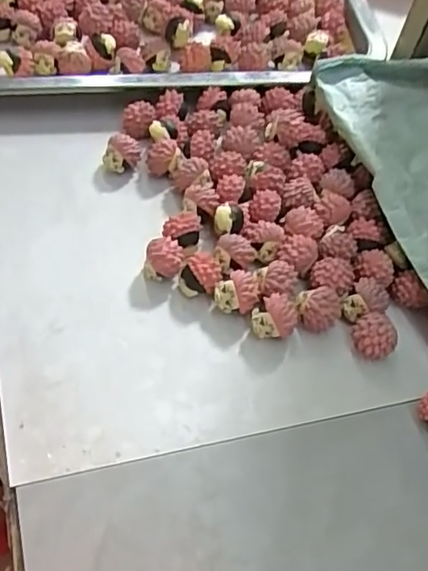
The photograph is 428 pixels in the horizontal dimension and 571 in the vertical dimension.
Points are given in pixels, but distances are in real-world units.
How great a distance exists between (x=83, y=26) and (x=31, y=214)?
156mm

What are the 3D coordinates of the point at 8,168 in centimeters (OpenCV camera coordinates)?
(-12.2, -6.8, 32.8)

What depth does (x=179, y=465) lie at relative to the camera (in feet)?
0.77

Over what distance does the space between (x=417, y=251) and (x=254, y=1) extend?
0.23m

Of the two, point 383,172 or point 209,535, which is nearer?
point 209,535

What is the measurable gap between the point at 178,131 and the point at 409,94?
13.5cm

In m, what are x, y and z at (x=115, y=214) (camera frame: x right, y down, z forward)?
(-0.056, -0.039, 0.314)

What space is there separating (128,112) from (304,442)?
0.715 ft

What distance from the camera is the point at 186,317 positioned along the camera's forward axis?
0.28 meters

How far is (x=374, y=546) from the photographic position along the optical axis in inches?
8.65

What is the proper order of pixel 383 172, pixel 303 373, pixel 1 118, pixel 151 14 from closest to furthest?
pixel 303 373
pixel 383 172
pixel 1 118
pixel 151 14

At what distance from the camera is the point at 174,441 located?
0.783 feet

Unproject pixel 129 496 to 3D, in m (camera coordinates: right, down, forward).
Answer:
(-0.035, 0.088, 0.222)

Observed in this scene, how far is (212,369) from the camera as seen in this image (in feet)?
0.86

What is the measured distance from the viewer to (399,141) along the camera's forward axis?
324 millimetres

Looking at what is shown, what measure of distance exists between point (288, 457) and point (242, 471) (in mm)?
22

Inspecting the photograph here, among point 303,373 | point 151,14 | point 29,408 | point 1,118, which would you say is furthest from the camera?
point 151,14

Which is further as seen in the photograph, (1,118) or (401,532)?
(1,118)

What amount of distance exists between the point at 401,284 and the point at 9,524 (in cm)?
21.4

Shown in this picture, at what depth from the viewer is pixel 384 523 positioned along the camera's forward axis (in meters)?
0.23

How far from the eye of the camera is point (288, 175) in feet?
1.06

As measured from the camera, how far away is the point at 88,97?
359 mm

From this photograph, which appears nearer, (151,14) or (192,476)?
(192,476)
